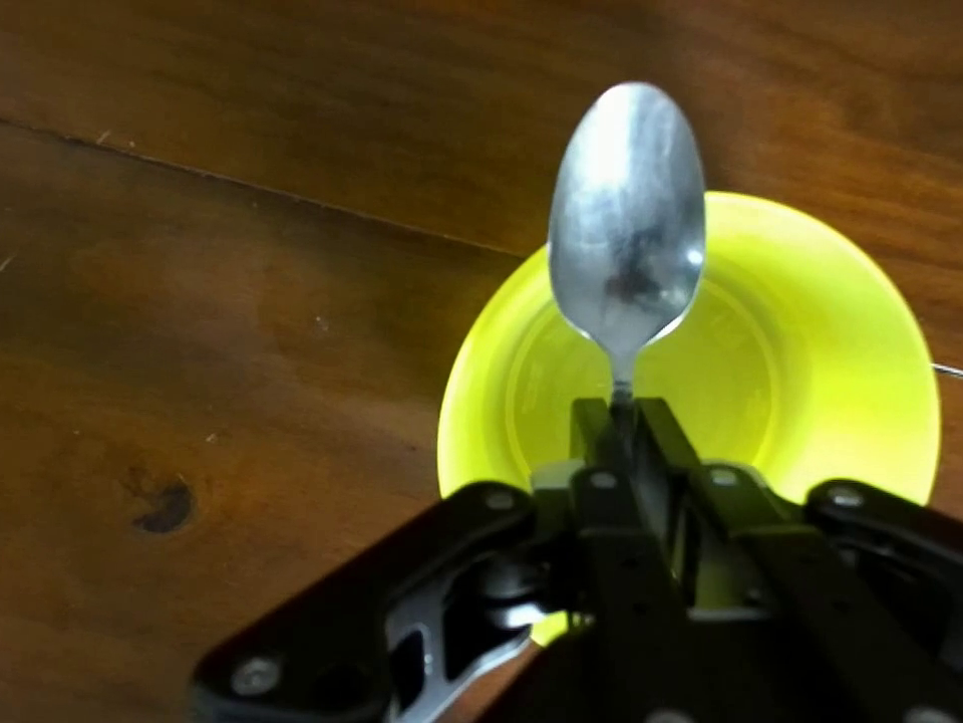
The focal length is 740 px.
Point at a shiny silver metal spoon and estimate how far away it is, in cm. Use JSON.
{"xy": [627, 221], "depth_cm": 15.4}
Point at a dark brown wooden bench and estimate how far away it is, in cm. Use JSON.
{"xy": [194, 352], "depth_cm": 21.2}
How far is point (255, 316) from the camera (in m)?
0.211
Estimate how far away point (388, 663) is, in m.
0.090
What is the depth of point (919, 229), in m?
0.216
